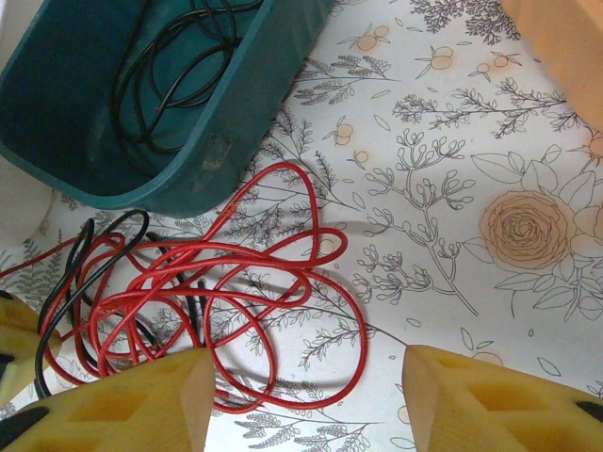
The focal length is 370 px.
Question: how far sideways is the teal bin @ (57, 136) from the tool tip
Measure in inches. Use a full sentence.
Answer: The horizontal offset in the image from the tool tip to the teal bin @ (57, 136) is 6.6 inches left.

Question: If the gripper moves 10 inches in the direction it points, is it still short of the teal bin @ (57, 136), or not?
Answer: No.

